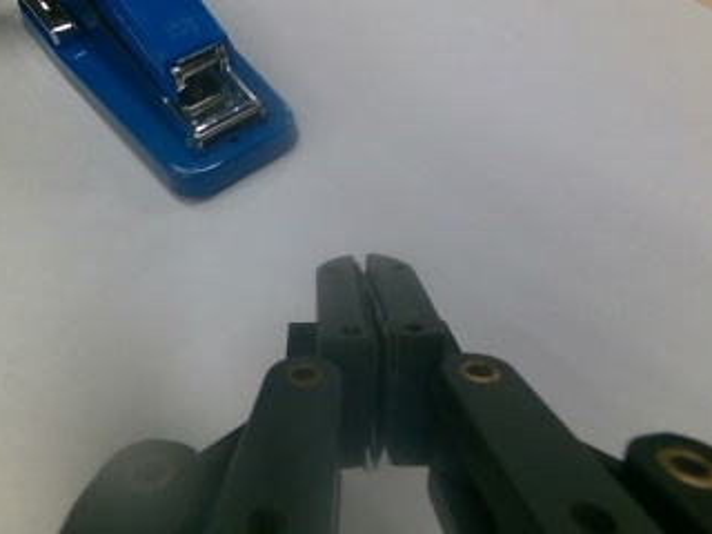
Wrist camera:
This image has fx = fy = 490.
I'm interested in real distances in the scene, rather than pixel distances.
distance between pixel [47, 426] and pixel [521, 110]:
18 cm
pixel [521, 110] depth beyond pixel [183, 428]:
6 cm
pixel [47, 426] camera depth:
12 cm
pixel [432, 47] to pixel [45, 477] dist:
20 cm
pixel [432, 47] vs pixel [139, 172] farther:
Pixel [432, 47]
camera range to pixel [45, 477]:
11 cm
